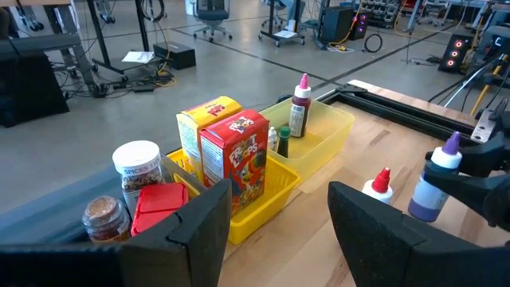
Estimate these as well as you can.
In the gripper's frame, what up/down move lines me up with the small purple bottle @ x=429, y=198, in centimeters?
10.9 centimeters down.
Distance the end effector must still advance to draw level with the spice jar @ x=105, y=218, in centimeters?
Approx. 11.7 centimeters.
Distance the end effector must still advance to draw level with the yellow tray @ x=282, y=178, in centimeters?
Approx. 20.8 centimeters.
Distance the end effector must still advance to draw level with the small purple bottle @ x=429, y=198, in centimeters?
Approx. 17.1 centimeters.
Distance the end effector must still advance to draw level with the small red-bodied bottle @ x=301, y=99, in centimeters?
Approx. 35.8 centimeters.
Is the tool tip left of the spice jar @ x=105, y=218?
Nope.
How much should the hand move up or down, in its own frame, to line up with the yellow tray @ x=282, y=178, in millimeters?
101 millimeters down.
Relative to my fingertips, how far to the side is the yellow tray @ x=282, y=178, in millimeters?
22 millimeters to the right.
